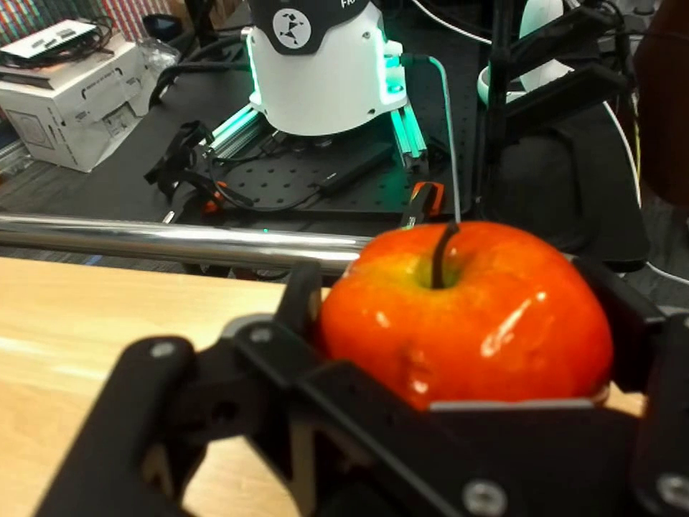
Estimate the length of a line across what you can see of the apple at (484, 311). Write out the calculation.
True size: about 7.0 cm
Edges: (321, 323), (599, 304)
Size in pixels = sqrt((599 - 321)^2 + (323 - 304)^2) = 279 px
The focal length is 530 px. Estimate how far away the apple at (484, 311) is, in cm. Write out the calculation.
Depth = focal length * true size / size in pixels = 530 * 7.0 / 279 = 13.3 cm
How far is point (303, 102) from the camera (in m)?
0.58
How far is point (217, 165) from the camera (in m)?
0.61
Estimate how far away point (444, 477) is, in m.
0.07
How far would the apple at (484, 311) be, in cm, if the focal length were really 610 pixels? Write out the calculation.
Depth = focal length * true size / size in pixels = 610 * 7.0 / 279 = 15.3 cm
